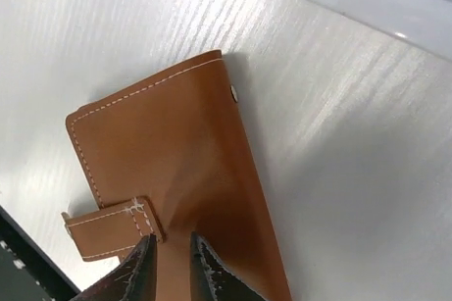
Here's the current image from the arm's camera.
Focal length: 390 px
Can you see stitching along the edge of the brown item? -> Yes, there is a line of pale stitching along its edge.
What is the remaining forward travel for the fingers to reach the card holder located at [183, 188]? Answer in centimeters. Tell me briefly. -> 1.4 cm.
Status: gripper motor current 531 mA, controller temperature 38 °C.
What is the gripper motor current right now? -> The gripper motor current is 531 mA.
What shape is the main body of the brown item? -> It is a rectangle with rounded corners.
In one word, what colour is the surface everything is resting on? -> White
